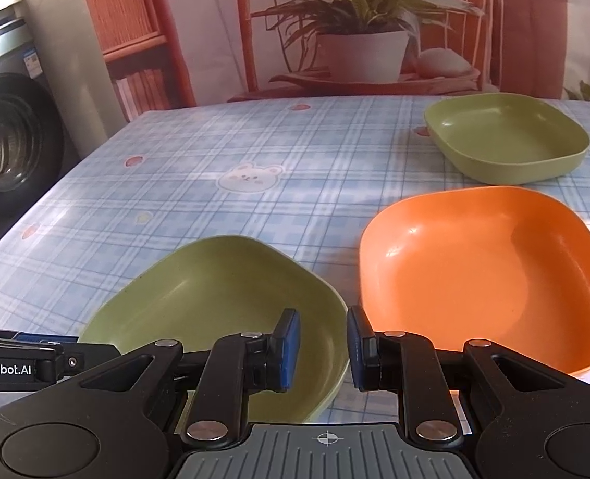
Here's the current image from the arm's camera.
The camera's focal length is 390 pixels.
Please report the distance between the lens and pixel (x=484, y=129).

13.9 inches

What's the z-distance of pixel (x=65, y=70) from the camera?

45.2 inches

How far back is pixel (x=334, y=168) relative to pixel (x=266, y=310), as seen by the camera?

5.9 inches

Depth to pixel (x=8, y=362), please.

5.1 inches

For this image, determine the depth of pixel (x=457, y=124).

14.2 inches

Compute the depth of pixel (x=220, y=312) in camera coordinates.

8.6 inches

